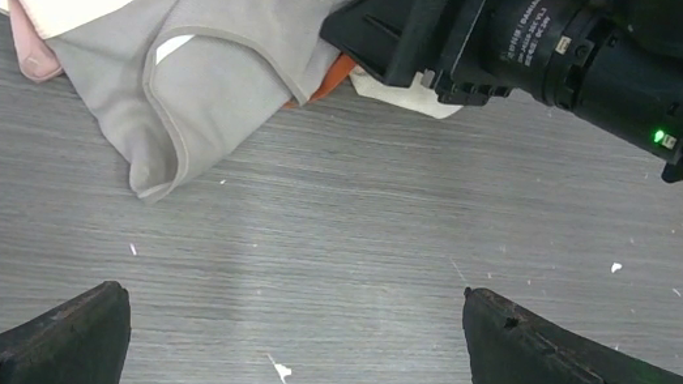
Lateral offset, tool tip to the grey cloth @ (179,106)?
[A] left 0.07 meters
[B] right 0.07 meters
A
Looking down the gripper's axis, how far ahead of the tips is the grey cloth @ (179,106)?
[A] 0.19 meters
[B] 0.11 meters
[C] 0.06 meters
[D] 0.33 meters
A
